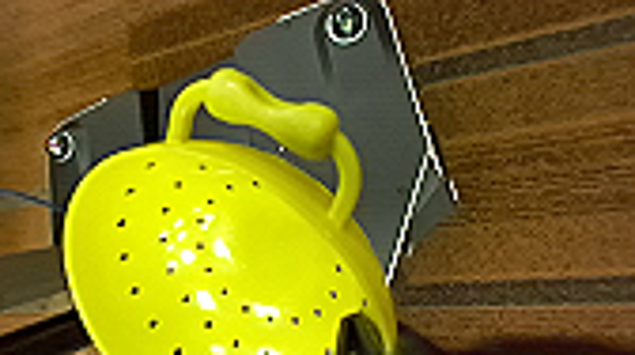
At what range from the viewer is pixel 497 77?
2.151ft

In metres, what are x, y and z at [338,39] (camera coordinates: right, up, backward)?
(0.028, 0.182, -0.448)

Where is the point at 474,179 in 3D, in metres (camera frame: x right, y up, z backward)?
(0.305, -0.004, -0.660)

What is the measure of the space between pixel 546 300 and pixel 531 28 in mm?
508

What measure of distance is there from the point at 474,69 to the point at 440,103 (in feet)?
0.294

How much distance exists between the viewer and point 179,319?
14.8cm

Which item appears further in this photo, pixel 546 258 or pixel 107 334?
pixel 546 258

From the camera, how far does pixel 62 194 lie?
0.601 meters

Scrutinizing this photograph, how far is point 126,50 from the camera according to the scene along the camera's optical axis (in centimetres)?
93.2

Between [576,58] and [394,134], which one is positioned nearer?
[394,134]

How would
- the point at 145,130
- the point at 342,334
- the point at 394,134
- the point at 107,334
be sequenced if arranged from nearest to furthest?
the point at 342,334
the point at 107,334
the point at 394,134
the point at 145,130

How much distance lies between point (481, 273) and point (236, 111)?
2.200 feet

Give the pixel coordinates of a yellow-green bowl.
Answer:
(209, 254)

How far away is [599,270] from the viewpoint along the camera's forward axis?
60.2 cm

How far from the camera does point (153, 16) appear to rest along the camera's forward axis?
2.985ft

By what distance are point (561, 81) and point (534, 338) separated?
0.464 meters

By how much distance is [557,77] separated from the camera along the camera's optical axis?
0.629 metres

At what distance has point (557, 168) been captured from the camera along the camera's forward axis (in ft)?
2.049
